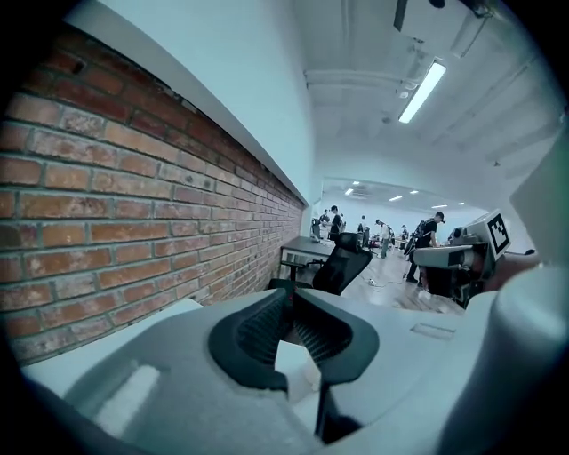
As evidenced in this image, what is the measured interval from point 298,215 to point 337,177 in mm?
1257

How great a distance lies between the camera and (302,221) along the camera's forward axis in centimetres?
288.8

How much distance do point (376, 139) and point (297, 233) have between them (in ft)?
8.999

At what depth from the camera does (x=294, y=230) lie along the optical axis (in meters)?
2.277

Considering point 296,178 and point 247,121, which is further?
point 296,178

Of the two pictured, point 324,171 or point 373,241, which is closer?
point 324,171

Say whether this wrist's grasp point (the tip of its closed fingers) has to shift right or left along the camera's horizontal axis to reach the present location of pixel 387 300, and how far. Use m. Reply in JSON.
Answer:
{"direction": "right", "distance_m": 1.622}

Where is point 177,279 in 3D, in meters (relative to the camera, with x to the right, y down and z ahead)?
(-0.387, 0.192, 0.384)

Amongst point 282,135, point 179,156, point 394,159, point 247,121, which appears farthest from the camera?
point 394,159

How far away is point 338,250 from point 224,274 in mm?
1086

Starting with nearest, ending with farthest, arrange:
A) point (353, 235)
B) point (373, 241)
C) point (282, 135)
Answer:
point (282, 135) → point (353, 235) → point (373, 241)

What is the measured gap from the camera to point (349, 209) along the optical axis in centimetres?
471.6

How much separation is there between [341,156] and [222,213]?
9.506ft

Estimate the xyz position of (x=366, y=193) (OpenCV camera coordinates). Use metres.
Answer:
(2.984, -1.207, 4.459)

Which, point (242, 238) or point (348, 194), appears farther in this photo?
point (348, 194)

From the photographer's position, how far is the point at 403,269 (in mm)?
3117

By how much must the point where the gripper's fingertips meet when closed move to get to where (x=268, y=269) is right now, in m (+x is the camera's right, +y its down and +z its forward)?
(-0.183, 0.378, 1.164)

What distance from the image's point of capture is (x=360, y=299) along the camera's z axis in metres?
1.790

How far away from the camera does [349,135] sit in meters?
2.494

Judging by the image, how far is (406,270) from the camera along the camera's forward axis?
9.375ft

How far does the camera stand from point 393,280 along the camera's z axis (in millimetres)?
2440

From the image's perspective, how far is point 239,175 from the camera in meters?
0.666

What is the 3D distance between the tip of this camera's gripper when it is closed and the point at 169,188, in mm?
460

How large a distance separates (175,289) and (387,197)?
19.005ft

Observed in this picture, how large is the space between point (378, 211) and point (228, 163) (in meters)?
5.305

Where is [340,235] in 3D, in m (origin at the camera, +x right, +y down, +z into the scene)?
(0.559, 0.095, 1.328)

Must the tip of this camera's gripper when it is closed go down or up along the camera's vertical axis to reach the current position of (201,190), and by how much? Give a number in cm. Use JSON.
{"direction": "up", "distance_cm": 18.8}
